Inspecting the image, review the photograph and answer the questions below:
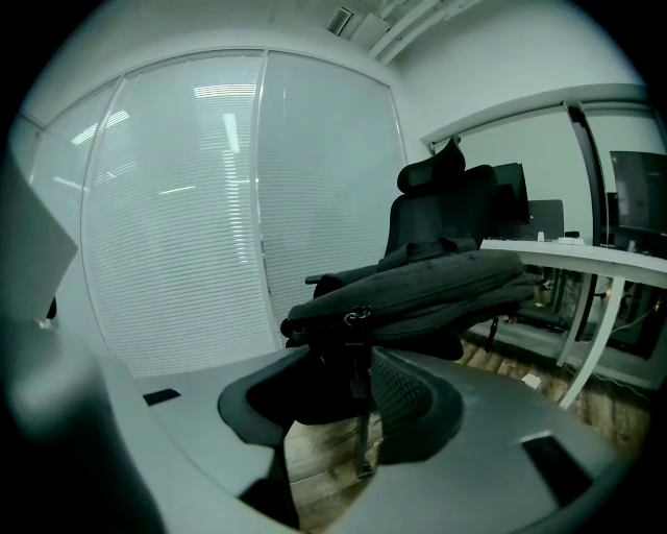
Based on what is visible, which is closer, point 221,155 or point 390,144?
point 221,155

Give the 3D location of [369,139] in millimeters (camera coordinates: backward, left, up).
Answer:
(-1036, -271, 1031)

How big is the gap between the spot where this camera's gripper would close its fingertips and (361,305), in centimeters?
3.7

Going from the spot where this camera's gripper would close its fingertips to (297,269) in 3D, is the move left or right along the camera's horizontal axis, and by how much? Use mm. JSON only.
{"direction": "left", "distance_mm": 217}

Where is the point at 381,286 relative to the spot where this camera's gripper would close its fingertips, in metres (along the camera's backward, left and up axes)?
(-0.007, -0.041, 0.040)

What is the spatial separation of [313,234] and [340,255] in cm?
22.5

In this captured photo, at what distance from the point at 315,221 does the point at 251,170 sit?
0.473m

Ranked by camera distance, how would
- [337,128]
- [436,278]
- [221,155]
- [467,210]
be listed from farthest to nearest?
[337,128]
[221,155]
[467,210]
[436,278]

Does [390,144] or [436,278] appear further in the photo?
[390,144]

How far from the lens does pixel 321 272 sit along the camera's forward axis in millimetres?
986

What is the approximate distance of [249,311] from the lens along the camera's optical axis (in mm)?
813

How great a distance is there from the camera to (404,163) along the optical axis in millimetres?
1215

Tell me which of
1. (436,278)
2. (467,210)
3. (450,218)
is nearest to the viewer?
(436,278)

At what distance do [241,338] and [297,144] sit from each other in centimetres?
122.1

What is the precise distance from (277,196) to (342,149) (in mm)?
581

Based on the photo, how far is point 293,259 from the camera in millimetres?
900

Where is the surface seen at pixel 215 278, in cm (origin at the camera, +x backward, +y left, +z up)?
(-71.7, 63.5, -5.4)

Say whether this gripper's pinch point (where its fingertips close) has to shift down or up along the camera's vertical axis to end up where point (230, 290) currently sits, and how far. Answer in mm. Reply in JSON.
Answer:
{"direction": "down", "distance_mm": 64}

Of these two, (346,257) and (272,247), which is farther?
(346,257)

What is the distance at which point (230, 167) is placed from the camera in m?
0.682

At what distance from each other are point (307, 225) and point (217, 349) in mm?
917

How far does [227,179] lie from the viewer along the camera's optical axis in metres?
0.687

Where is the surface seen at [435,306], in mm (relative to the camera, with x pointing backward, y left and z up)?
(-107, -76, -28)

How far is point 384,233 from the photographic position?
3.847ft

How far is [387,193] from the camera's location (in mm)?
1151

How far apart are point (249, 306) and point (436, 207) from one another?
3.311ft

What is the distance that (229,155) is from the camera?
26.29 inches
